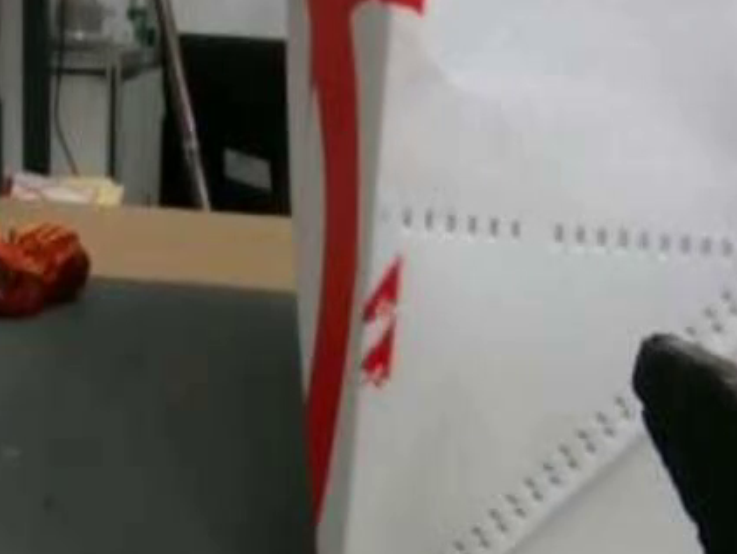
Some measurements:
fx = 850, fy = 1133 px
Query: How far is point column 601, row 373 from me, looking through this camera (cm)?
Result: 20.5
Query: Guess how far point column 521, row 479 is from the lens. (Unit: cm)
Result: 20.7
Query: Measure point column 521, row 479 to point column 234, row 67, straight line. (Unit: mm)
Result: 2453
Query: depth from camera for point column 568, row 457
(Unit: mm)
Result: 207
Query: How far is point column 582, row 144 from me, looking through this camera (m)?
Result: 0.197
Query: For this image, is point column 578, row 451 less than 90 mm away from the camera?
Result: no
